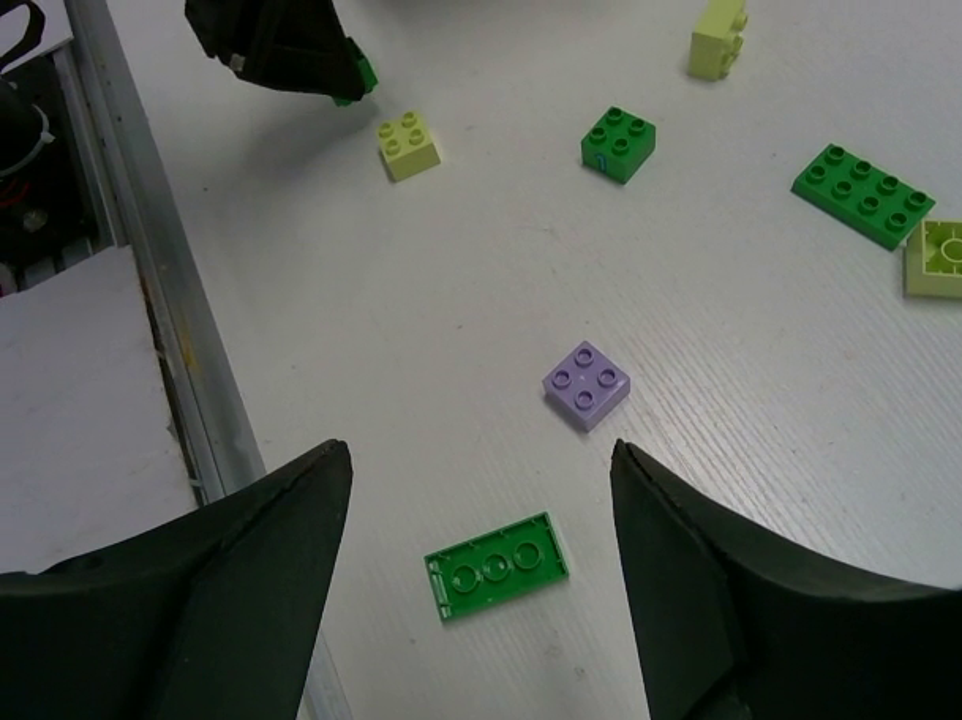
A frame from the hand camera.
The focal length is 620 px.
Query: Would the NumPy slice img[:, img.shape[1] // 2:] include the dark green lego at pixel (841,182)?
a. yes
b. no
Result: a. yes
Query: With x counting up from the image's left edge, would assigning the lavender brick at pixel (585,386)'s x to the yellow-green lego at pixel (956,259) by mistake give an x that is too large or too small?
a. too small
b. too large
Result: a. too small
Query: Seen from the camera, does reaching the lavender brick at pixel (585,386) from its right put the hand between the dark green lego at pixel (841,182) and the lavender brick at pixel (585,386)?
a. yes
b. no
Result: a. yes
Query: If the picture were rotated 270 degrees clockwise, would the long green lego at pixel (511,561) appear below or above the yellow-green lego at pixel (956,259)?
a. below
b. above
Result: a. below
